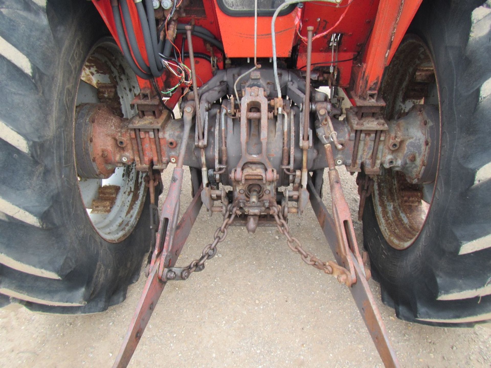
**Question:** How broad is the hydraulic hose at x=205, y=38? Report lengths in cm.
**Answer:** around 2.3 centimetres

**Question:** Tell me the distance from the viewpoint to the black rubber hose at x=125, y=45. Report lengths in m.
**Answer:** around 1.557 metres

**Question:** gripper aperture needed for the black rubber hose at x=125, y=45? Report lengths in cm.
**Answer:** around 2.4 centimetres

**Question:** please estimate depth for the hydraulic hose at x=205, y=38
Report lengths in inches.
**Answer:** around 70.5 inches

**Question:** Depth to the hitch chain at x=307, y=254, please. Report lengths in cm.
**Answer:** around 151.1 centimetres

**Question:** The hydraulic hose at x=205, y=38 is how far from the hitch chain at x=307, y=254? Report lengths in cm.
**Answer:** around 98.4 centimetres

